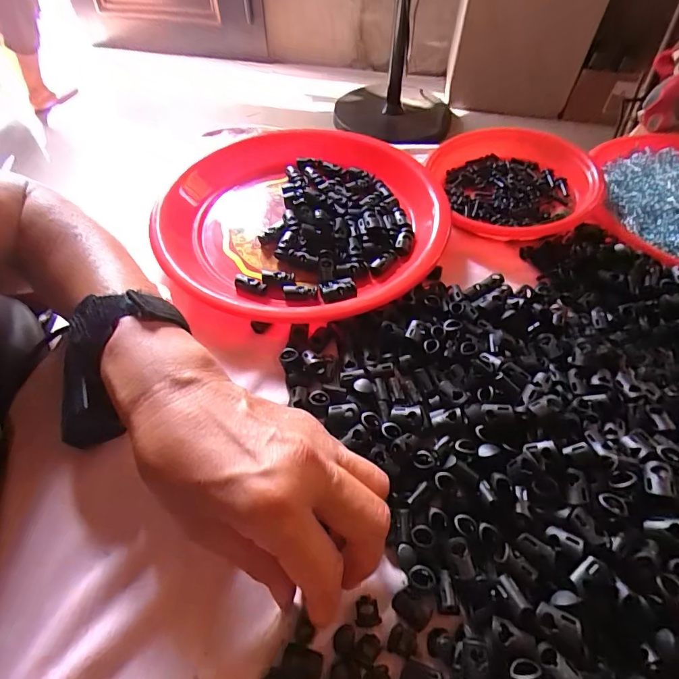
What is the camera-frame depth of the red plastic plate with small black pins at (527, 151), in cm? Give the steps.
Opposite edges: (428, 172), (599, 172)
Physical span across the view ≈ 16.8 cm
Span in the image = 599 - 428 = 171 px
Focal length ≈ 430 px
Depth = focal length * physical span / span in the image = 430 * 16.8 / 171 = 42.2 cm
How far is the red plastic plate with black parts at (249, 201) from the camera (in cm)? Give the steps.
Opposite edges: (149, 225), (451, 225)
Physical span across the view ≈ 27.7 cm
Span in the image = 451 - 149 = 302 px
Depth = focal length * physical span / span in the image = 430 * 27.7 / 302 = 39.4 cm
